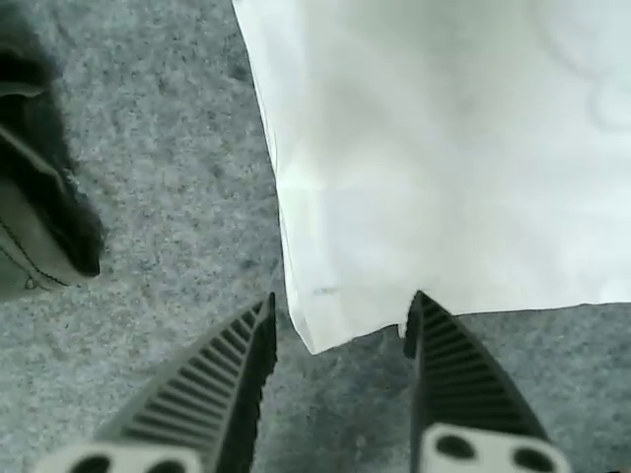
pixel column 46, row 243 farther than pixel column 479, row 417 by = 7.5 centimeters.
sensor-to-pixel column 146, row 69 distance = 14.5 centimeters.
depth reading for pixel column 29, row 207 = 15.1 centimeters.
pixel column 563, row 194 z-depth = 15.7 centimeters.
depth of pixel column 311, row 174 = 15.1 centimeters.
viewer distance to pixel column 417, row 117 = 14.5 centimeters.
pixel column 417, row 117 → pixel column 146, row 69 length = 8.9 centimeters.
